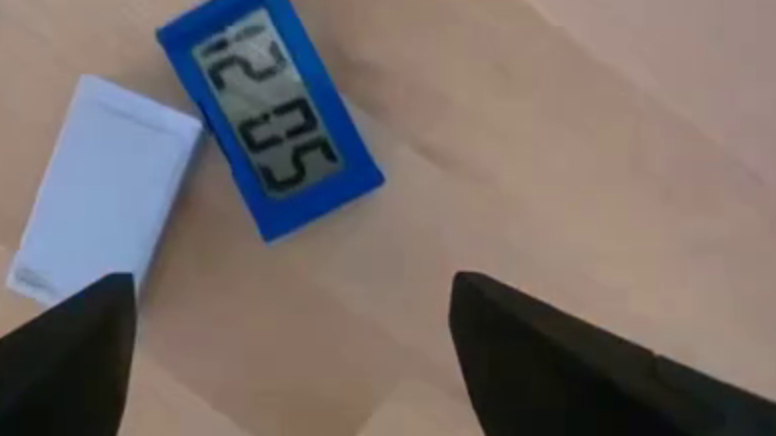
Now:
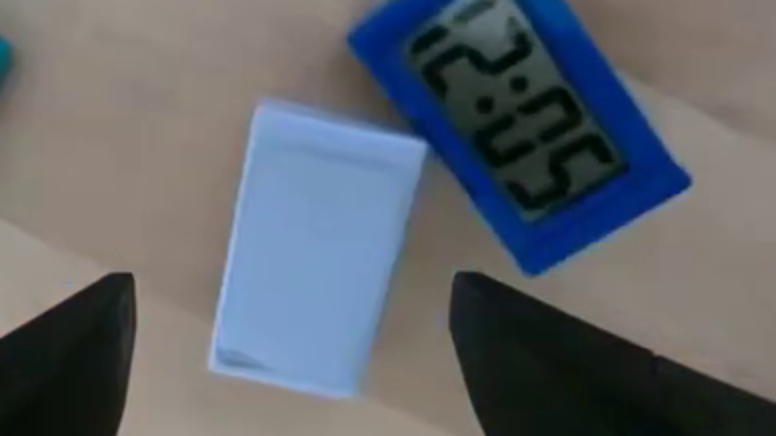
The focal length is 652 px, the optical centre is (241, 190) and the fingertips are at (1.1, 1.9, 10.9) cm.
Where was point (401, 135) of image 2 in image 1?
[185, 114]
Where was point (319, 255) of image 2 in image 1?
[107, 196]
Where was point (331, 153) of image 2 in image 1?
[130, 116]
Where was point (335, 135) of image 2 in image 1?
[135, 103]
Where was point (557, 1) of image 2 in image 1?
[304, 36]
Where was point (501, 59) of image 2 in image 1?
[263, 70]
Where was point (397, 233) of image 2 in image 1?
[171, 188]
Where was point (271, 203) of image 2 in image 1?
[77, 148]
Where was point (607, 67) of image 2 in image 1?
[334, 89]
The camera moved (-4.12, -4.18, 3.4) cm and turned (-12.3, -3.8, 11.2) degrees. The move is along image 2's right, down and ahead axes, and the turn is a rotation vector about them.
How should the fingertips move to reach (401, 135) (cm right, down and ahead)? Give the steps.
In image 1: (185, 114)
Lens distortion: small
With the camera's turn undone = (185, 114) rotated by (12.3, 3.8, -11.2) degrees = (198, -23)
Disparity in x = 198 − 401 = -203 px
Pixels from centre = 198 − 241 = -43 px
Depth = (focal length × move right − pixels from centre × move ahead) / disparity = (652 × (-4.12) − (-43) × 3.4) / (-203) = (-2686.24 − (-146.2)) / (-203) = -2540.04 / (-203) = 12.5 cm
Right of the camera = (x − centre x) × depth / focal length = (401 − 241) × 12.5 / 652 = 3.1 cm
Down from the camera = (y − centre y) × depth / focal length = (135 − 190) × 12.5 / 652 = -1.1 cm
Offset = (right, down, depth) − fingertips = (3.1, -1.1, 12.5) − (1.1, 1.9, 10.9) = (2.0, -3.0, 1.6) cm
Between the fingers? no
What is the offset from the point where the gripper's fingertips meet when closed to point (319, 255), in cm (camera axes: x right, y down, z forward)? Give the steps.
In image 1: (107, 196)
Lens distortion: small
With the camera's turn undone = (107, 196) rotated by (12.3, 3.8, -11.2) degrees = (140, 78)
Disparity in x = 140 − 319 = -179 px
Pixels from centre = 140 − 241 = -101 px
Depth = (focal length × move right − pixels from centre × move ahead) / disparity = (652 × (-4.12) − (-101) × 3.4) / (-179) = (-2686.24 − (-343.4)) / (-179) = -2342.84 / (-179) = 13.1 cm
Right of the camera = (x − centre x) × depth / focal length = (319 − 241) × 13.1 / 652 = 1.6 cm
Down from the camera = (y − centre y) × depth / focal length = (255 − 190) × 13.1 / 652 = 1.3 cm
Offset = (right, down, depth) − fingertips = (1.6, 1.3, 13.1) − (1.1, 1.9, 10.9) = (0.5, -0.6, 2.2) cm
Between the fingers? no
